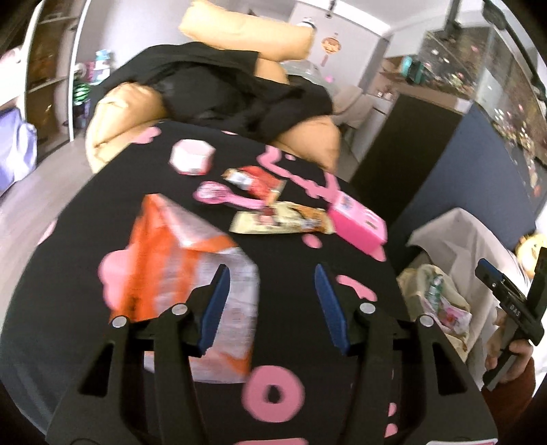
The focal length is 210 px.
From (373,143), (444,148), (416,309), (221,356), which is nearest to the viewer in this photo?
(221,356)

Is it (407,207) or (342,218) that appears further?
(407,207)

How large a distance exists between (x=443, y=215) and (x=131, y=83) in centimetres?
98.9

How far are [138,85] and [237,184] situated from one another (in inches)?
18.23

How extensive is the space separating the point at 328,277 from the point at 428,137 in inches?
24.24

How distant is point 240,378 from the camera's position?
130 millimetres

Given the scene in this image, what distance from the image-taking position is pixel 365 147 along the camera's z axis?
2.462 meters

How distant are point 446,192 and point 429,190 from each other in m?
0.066

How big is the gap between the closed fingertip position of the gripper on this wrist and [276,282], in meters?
0.115

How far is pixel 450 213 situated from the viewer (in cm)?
45.9

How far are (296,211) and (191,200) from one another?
0.503ft

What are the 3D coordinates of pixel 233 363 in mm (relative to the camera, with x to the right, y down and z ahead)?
(-29, 113, 133)

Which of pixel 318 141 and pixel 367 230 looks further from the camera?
pixel 318 141

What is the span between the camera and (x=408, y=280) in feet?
1.229

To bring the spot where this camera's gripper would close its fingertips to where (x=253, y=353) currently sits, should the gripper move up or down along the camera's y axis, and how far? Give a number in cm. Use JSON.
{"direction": "down", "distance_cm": 9.1}

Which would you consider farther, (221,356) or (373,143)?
(373,143)

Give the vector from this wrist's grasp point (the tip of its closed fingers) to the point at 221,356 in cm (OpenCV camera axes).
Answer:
(-3.8, 6.9, 0.0)

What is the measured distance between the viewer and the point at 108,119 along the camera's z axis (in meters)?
0.356

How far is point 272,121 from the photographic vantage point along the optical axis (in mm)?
565

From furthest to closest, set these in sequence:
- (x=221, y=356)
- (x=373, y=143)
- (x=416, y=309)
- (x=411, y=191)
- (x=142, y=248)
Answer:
(x=373, y=143), (x=411, y=191), (x=416, y=309), (x=142, y=248), (x=221, y=356)

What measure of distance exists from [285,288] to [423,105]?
0.713m

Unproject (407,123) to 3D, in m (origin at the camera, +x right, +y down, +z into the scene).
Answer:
(0.484, -0.337, 0.575)

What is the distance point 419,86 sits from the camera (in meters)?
0.513

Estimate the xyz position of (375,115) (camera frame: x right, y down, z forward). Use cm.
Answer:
(139.4, -137.7, 231.1)

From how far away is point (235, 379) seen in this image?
128 mm

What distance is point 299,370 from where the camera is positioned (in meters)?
0.167

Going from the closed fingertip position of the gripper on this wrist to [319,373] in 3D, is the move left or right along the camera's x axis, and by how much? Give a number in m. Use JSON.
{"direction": "right", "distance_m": 0.049}
